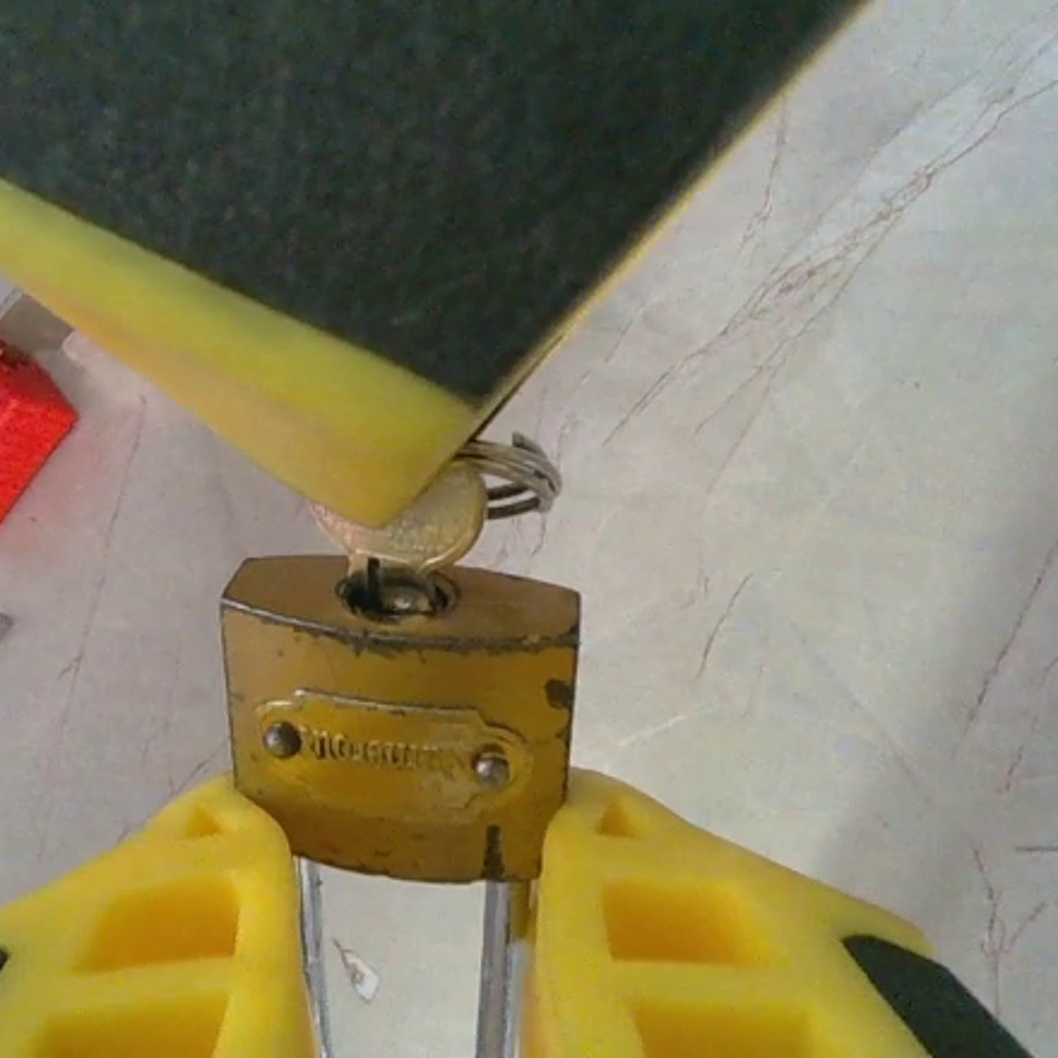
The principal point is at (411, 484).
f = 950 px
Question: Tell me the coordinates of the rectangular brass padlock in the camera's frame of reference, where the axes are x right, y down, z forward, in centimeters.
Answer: (-0.1, 2.1, 7.7)

